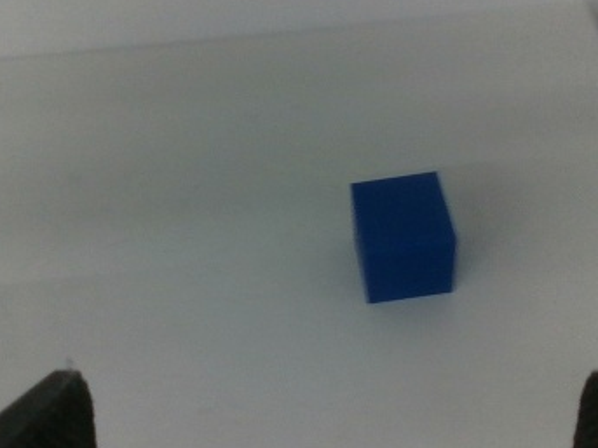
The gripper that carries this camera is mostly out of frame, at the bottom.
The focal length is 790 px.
Within 1.8 inches, is the end effector aimed at the small matte dark-blue cube?
No.
gripper pushed 27 inches where it points... still short of the small matte dark-blue cube?
No.
